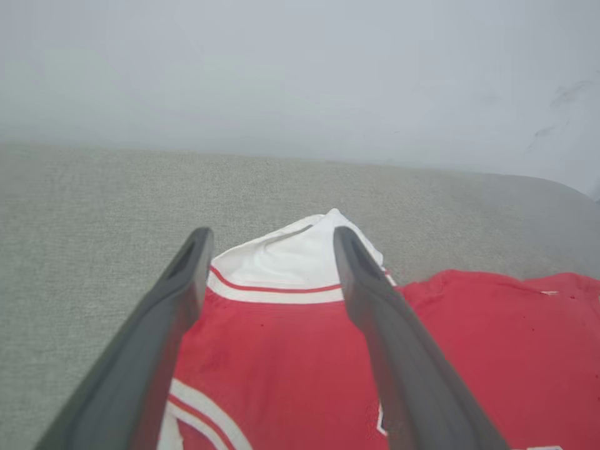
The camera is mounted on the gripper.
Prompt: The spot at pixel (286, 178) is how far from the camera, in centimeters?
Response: The spot at pixel (286, 178) has a depth from the camera of 37.6 cm.

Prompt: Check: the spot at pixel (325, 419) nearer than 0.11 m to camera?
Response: no

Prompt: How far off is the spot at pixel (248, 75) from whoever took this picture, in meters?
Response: From the lens, the spot at pixel (248, 75) is about 0.459 m away.

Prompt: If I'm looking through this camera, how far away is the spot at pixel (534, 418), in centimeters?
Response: In this image, the depth of the spot at pixel (534, 418) is roughly 24.0 cm.

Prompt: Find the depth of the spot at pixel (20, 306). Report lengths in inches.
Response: The distance from the camera to the spot at pixel (20, 306) is 7.8 in.

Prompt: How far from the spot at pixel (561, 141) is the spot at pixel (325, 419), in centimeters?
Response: The distance from the spot at pixel (325, 419) to the spot at pixel (561, 141) is 86.5 cm.

